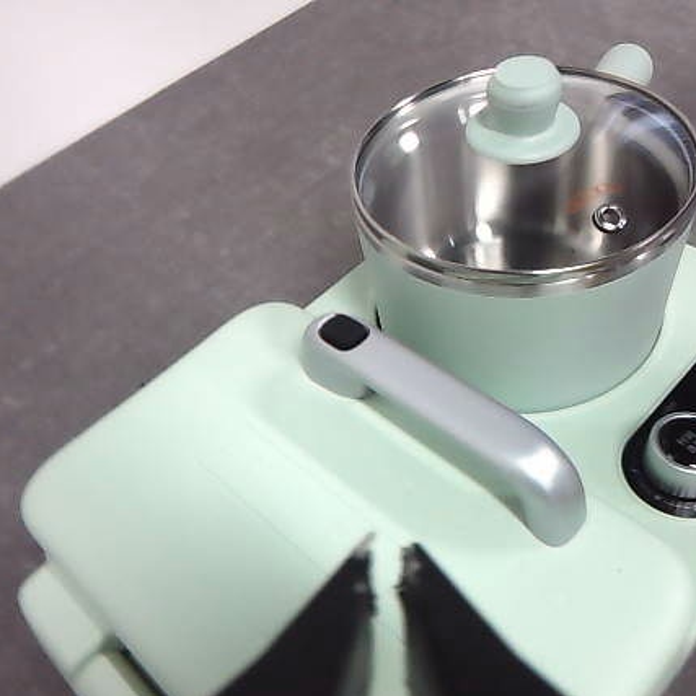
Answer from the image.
Lining my fingers up with the lid at (530,178) takes a sideways move of 62 mm to the right.
The forward offset of the lid at (530,178) from the gripper's fingertips along the gripper's axis is 237 mm.
